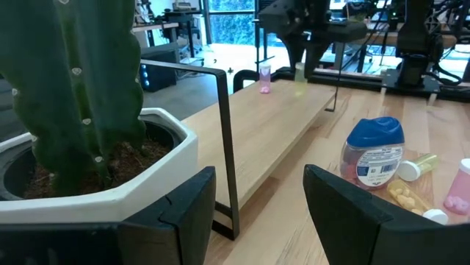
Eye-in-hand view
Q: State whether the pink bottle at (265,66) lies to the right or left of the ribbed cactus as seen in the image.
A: right
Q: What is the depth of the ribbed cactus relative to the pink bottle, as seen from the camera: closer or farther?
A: closer
